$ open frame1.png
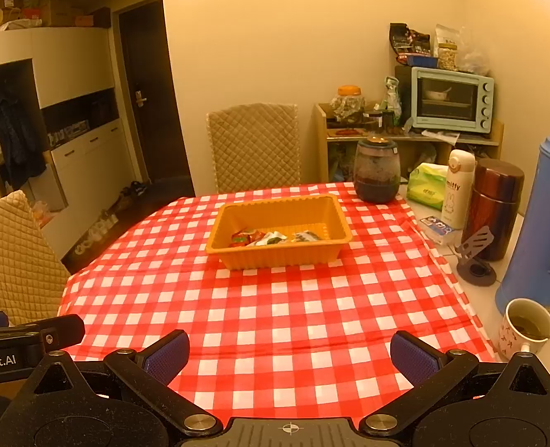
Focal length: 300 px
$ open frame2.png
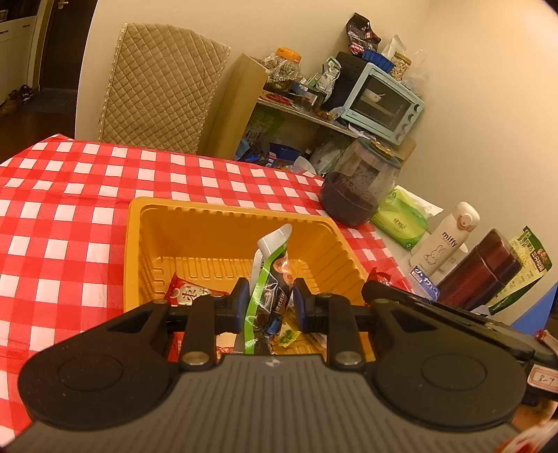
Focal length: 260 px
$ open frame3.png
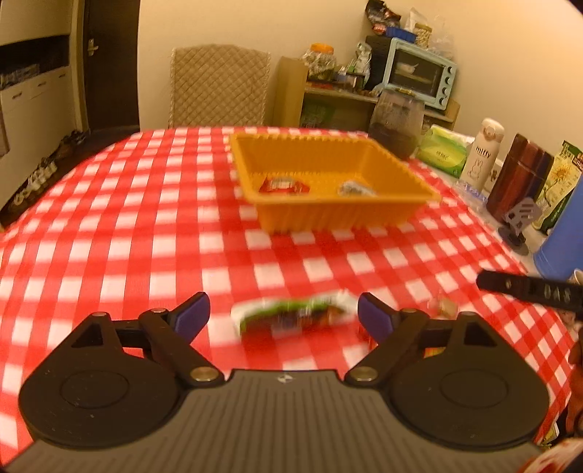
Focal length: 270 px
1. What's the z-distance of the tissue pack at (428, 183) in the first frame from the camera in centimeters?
76.5 centimeters
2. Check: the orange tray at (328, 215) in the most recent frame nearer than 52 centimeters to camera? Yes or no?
yes
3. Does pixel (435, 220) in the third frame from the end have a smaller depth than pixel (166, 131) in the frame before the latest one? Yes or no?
yes
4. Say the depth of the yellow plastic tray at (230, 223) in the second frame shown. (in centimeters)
30.5 centimeters
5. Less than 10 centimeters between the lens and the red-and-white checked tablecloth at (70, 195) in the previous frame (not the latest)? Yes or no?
no
